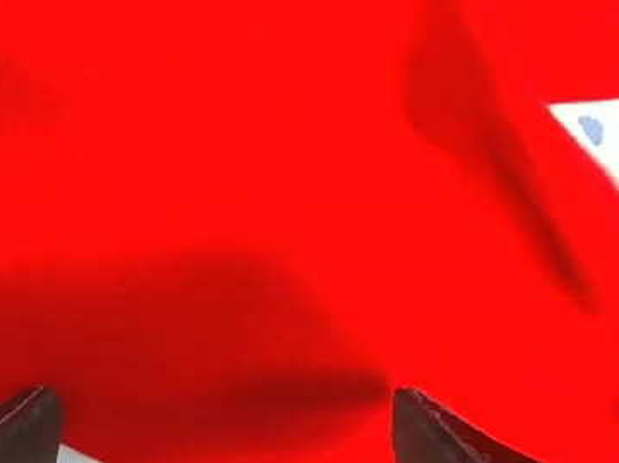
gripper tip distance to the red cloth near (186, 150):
2.2 in
